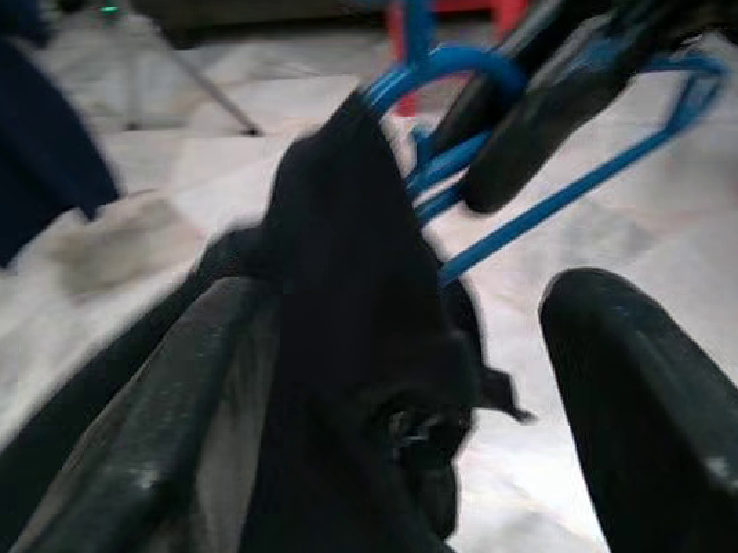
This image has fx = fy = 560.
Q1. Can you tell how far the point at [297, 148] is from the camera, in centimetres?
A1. 13.1

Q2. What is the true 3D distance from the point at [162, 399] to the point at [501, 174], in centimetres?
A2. 13.1

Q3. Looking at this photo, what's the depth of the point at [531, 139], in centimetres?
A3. 16.4

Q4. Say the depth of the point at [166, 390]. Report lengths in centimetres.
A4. 6.3

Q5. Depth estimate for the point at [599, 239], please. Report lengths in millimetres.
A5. 1071

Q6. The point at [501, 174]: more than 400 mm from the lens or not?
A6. No

